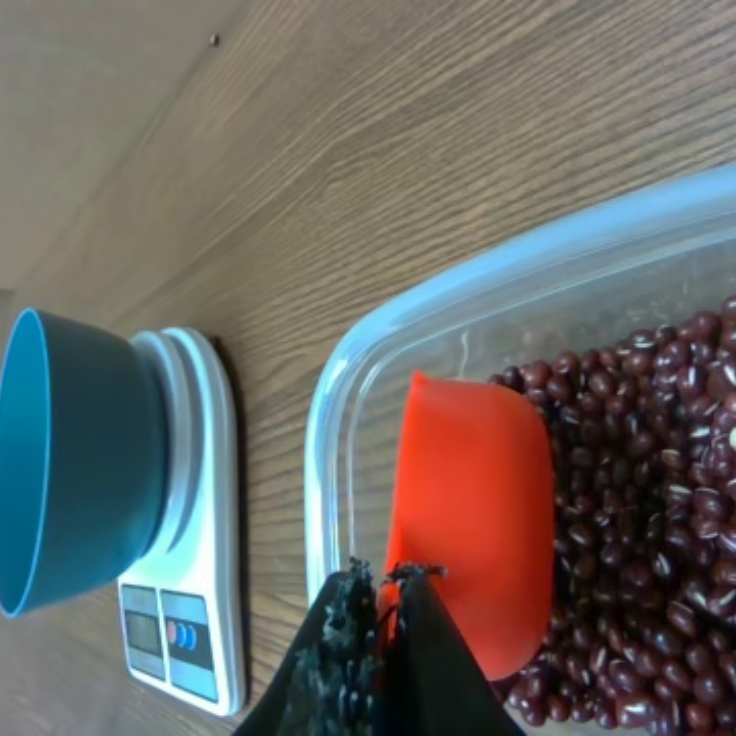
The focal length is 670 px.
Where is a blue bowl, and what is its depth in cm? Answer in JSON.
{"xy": [78, 456], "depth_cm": 30.9}
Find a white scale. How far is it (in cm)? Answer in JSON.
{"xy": [178, 589], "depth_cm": 37.5}
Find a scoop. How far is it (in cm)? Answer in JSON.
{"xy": [473, 483], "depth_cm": 12.2}
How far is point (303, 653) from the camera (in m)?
0.069
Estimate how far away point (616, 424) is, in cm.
16.8
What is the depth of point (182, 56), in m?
0.492
